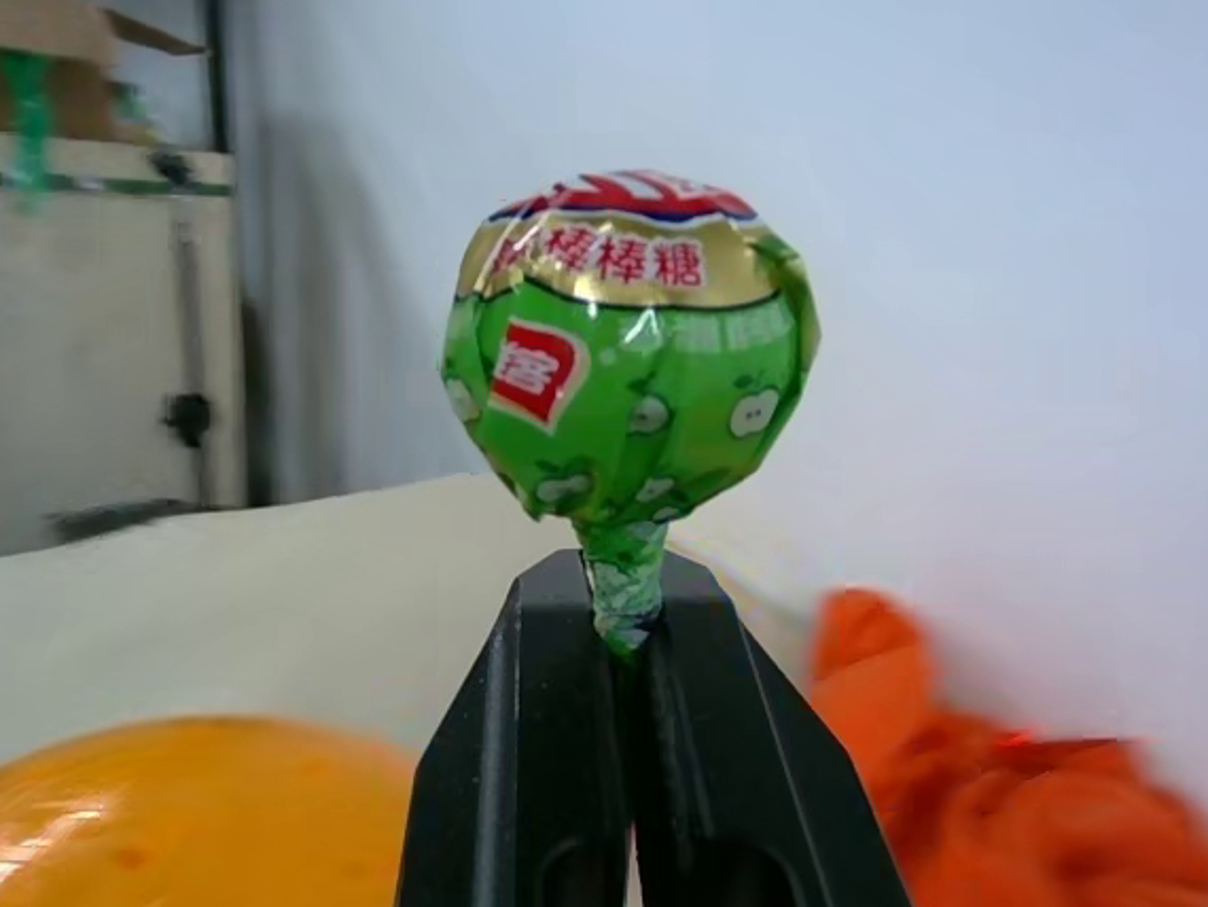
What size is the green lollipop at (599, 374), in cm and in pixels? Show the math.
True size ≈ 3.1 cm
Edges: (520, 496), (720, 192)
Size in pixels = √((720 − 520)² + (496 − 192)²) = 364 px
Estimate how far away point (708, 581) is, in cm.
8.1
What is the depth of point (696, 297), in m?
0.06
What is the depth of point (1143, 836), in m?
0.41
